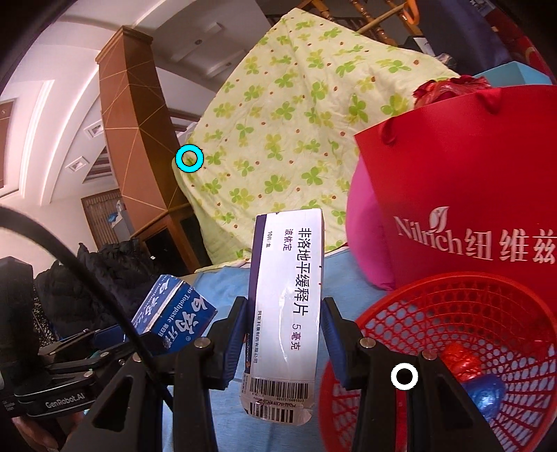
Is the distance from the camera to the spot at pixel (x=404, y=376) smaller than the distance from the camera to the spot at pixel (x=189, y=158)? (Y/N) Y
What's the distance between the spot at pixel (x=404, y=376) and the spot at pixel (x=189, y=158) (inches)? ~54.4 in
